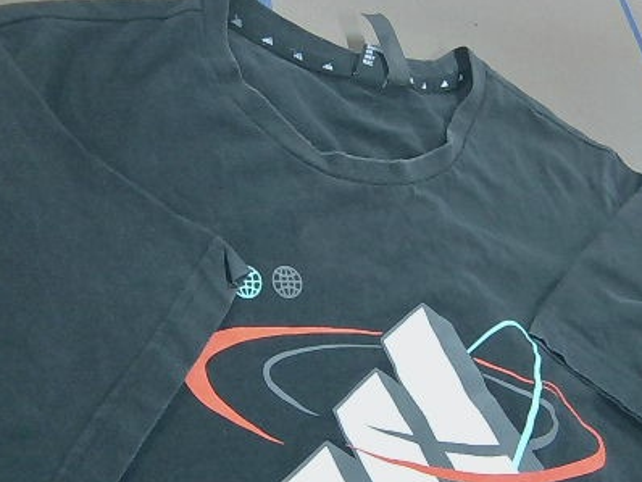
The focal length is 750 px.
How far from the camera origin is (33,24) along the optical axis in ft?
1.236

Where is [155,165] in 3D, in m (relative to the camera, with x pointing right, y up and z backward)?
(-0.082, 0.038, -0.379)

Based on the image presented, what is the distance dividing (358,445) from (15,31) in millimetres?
262

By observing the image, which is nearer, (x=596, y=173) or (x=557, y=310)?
(x=557, y=310)

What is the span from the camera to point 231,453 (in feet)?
1.092

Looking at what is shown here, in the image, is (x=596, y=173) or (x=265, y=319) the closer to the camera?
(x=265, y=319)

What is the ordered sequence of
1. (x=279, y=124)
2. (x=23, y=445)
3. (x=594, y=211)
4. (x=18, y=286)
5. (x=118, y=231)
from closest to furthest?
(x=23, y=445), (x=18, y=286), (x=118, y=231), (x=279, y=124), (x=594, y=211)

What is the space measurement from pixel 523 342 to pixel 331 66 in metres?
0.207

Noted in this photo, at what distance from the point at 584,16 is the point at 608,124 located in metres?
0.116

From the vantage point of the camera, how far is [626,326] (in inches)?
18.77

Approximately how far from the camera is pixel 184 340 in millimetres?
344

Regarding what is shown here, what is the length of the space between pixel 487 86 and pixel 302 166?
18.0cm

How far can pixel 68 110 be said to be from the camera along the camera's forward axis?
0.369 metres

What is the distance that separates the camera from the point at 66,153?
0.356 meters

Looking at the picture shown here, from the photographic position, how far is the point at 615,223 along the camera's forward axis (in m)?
0.532

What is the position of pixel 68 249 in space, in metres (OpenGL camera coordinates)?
(-0.112, -0.004, -0.339)

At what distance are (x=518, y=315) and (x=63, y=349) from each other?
267 mm

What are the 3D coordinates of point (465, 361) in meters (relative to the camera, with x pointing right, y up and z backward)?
(0.082, -0.068, -0.420)

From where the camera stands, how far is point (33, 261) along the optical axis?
0.330 meters

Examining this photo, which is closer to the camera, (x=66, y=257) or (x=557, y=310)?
(x=66, y=257)

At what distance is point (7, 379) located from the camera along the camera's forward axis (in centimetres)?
30.5

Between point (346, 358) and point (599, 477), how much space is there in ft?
0.572

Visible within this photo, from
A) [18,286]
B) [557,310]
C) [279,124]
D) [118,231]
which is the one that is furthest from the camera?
[557,310]
